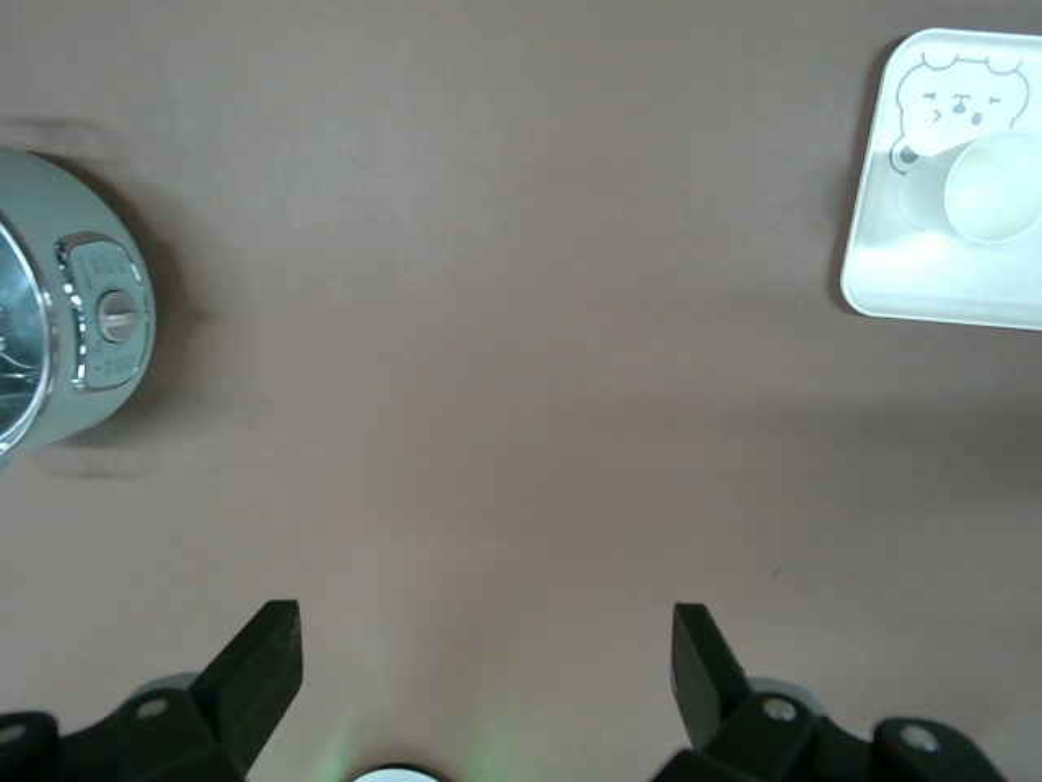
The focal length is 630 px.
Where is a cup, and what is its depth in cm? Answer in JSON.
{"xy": [974, 191], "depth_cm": 49.4}
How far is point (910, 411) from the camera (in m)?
0.57
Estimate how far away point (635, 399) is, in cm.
57.5
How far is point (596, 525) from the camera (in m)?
0.61
